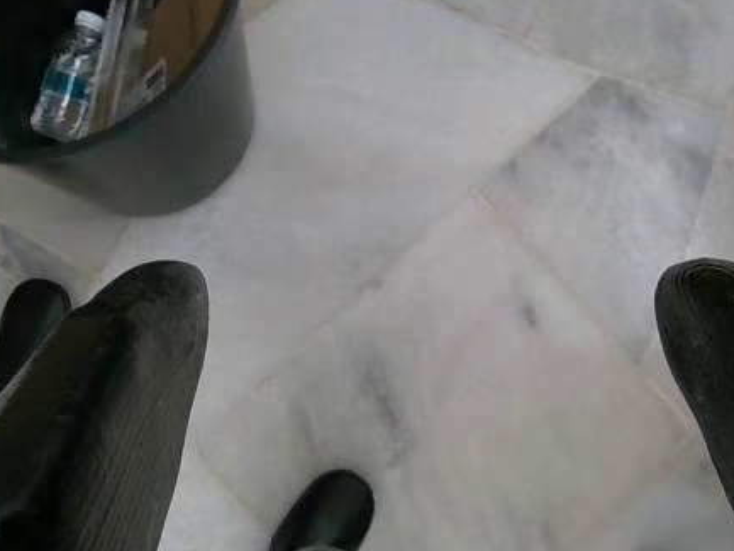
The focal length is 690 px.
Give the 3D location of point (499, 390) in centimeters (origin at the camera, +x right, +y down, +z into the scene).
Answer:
(12.6, 11.0, 67.2)

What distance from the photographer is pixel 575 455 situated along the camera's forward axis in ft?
2.176

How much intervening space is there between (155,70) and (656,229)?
512 mm

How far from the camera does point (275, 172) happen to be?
0.703 metres

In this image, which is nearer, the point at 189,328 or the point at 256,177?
the point at 189,328

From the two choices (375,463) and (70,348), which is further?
(375,463)

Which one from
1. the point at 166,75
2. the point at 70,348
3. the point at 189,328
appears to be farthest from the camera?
the point at 166,75

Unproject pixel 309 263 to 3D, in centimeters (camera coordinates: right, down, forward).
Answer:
(-5.9, -1.2, 68.9)

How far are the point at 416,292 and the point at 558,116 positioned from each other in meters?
0.241

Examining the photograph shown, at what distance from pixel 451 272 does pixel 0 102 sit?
0.467 metres

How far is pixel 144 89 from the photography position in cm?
60.7

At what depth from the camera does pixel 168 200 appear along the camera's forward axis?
0.632 metres

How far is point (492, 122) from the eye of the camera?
717 millimetres

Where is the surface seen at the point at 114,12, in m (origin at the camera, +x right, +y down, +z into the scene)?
(-0.255, -0.264, 0.662)

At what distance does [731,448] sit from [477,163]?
640mm

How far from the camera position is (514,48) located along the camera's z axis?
28.77 inches

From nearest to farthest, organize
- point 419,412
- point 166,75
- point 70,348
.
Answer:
point 70,348
point 166,75
point 419,412

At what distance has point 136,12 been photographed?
0.641 m

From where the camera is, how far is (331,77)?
2.364 ft

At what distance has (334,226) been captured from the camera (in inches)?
27.38

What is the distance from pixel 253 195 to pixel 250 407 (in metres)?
0.212

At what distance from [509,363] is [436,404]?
0.081 m
